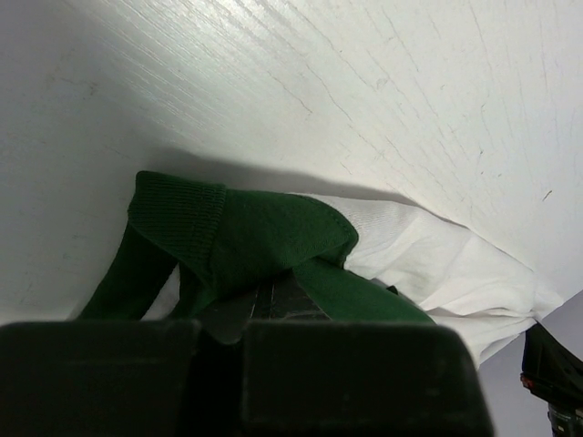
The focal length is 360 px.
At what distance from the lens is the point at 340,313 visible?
0.154 metres

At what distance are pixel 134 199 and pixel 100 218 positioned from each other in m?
0.016

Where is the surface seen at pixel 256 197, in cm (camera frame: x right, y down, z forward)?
(-0.9, -0.8, 11.3)

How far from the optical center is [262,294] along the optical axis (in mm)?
98

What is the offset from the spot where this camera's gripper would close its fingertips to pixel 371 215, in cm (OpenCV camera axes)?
(4.4, -2.0, 1.1)

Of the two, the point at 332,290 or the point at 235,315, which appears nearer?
the point at 235,315

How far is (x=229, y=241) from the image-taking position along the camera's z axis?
0.105 meters

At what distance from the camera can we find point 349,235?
14.5 centimetres

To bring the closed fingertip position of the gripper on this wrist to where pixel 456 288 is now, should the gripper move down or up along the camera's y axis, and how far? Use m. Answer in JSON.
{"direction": "down", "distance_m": 0.036}

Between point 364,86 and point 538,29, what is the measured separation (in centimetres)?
8.2

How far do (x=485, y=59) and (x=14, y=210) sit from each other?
0.555ft

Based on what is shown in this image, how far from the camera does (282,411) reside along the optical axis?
3.0cm

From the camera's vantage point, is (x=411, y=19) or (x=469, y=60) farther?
(x=469, y=60)

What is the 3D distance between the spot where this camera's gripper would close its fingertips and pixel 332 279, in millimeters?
28

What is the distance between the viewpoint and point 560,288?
530mm

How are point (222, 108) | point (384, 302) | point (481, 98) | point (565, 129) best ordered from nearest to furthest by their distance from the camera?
1. point (222, 108)
2. point (481, 98)
3. point (384, 302)
4. point (565, 129)

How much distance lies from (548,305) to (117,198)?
66.6cm

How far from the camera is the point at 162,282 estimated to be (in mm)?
127

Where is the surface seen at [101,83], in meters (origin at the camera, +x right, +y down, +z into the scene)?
(-0.044, -0.034, 0.086)

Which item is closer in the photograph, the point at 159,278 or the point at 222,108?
the point at 222,108

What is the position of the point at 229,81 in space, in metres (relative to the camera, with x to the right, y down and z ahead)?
(-0.015, -0.039, 0.099)

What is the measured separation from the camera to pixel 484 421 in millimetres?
30

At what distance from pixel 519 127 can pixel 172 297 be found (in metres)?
0.186

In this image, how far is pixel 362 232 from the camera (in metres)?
0.160

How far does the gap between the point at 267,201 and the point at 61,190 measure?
0.059 meters

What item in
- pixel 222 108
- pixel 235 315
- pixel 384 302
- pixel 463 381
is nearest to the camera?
pixel 463 381

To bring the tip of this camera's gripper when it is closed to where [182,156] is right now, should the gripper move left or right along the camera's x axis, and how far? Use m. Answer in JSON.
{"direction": "left", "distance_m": 0.026}
